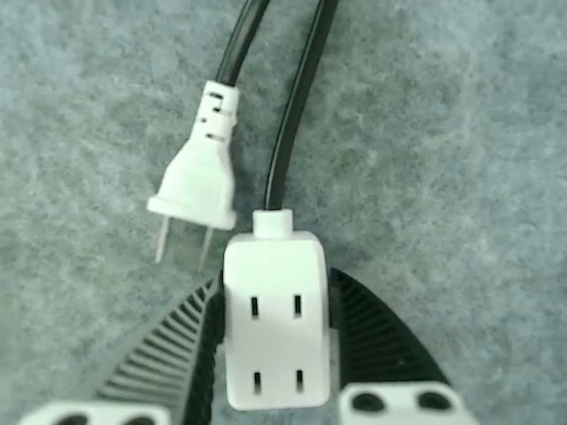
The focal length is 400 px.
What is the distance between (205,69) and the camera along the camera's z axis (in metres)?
0.124

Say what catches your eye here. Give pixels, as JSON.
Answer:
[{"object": "grey carpet", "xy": [460, 133]}, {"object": "white outlet socket", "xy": [276, 332]}, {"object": "loose white two-prong plug", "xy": [196, 181]}]

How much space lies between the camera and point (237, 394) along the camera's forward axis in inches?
4.39

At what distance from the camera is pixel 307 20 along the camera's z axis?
0.410ft
